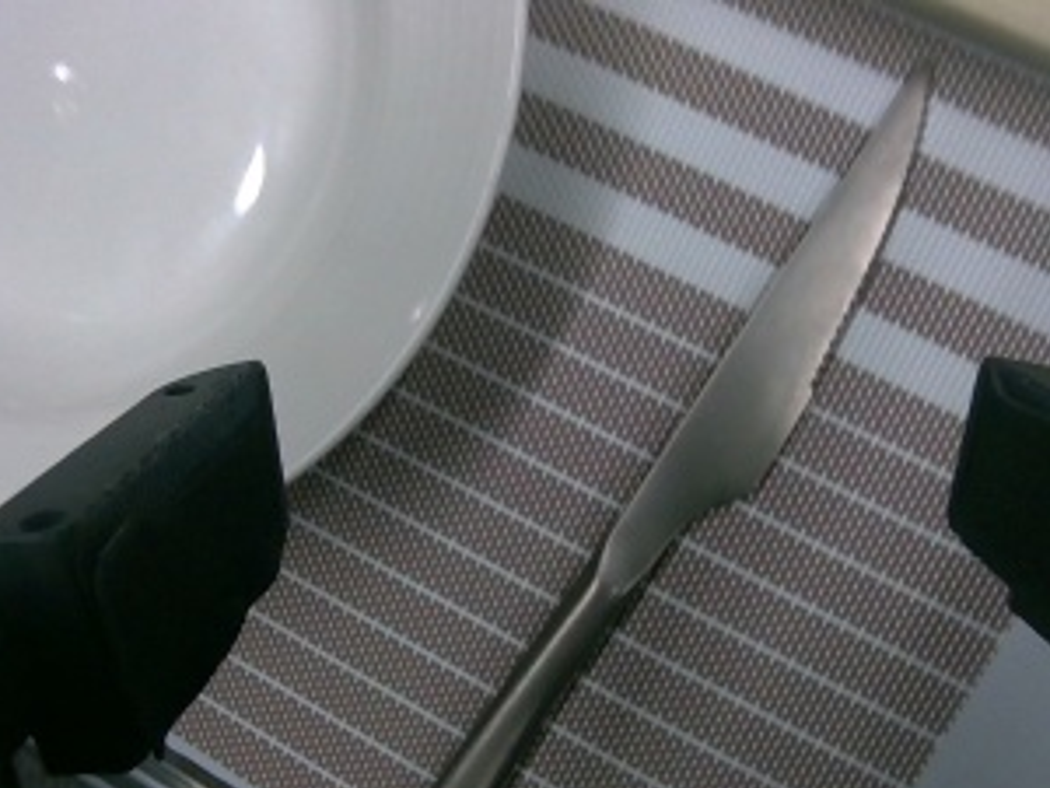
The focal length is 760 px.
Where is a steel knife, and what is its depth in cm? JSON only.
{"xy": [733, 429], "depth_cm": 16.5}
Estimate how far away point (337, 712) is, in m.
0.18
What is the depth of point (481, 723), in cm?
17.6
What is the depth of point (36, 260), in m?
0.18
